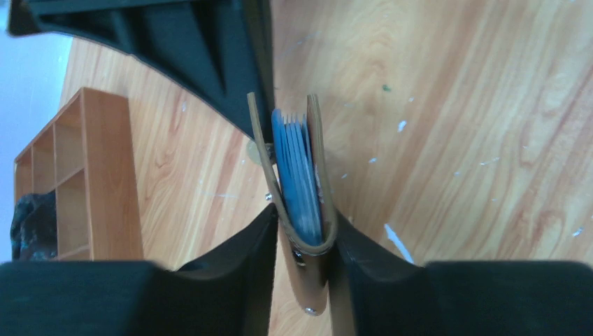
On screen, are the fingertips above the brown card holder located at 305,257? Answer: yes
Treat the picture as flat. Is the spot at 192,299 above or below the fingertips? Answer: below
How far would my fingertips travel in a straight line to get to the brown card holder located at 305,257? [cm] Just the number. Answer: 3.0
